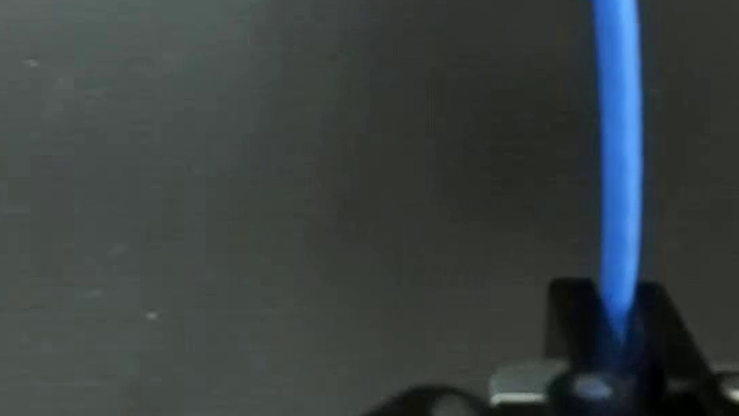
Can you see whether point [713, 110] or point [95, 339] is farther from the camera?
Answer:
point [95, 339]
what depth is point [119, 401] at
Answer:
around 22.7 cm
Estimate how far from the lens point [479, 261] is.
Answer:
around 20.7 cm
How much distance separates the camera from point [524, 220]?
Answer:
around 20.1 cm
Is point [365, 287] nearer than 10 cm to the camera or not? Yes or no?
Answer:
no
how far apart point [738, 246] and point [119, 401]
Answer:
around 13.9 cm
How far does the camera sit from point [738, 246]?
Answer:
around 20.7 cm
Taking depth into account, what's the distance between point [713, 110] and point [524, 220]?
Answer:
around 4.2 cm
